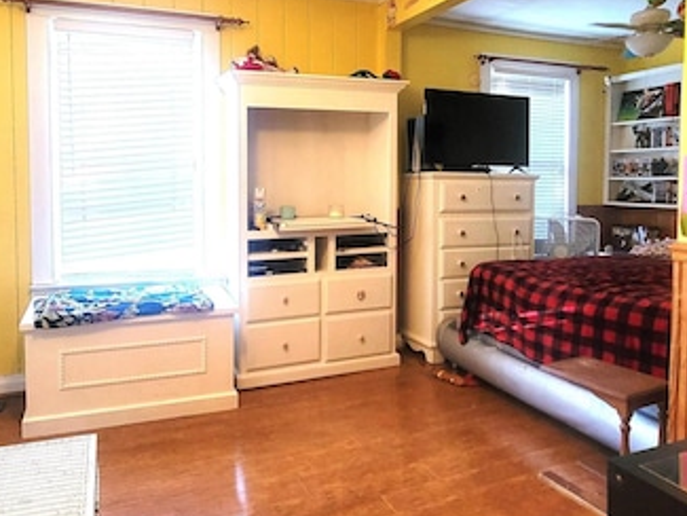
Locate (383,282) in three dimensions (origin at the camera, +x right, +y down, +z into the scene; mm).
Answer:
(237, 134, 3492)

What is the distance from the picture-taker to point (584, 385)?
2.27 metres

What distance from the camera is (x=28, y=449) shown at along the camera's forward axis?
1599 millimetres

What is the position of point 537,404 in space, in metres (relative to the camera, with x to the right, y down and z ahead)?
(0.94, 0.70, 2.83)

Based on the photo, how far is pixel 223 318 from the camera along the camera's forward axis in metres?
2.94

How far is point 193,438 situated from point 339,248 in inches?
56.4

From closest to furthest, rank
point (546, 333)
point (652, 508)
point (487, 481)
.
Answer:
point (652, 508) → point (487, 481) → point (546, 333)

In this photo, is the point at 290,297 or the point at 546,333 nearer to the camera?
the point at 546,333

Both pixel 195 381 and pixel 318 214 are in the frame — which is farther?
pixel 318 214

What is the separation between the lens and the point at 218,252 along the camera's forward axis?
3.39m

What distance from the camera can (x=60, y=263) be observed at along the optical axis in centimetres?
310

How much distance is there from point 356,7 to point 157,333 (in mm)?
2476

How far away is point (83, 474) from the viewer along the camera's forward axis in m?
1.50

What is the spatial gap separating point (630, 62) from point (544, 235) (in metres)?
1.72

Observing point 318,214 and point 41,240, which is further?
point 318,214

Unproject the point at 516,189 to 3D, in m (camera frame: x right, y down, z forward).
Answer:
(1.14, -0.48, 3.67)

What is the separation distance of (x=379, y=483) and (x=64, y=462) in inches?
47.8

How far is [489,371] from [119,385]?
1.96 metres

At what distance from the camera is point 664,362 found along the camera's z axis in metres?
2.31

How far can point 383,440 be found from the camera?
262 centimetres

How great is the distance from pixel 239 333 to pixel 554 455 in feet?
5.53

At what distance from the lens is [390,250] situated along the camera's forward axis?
352cm

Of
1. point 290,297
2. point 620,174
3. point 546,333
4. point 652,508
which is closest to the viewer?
point 652,508
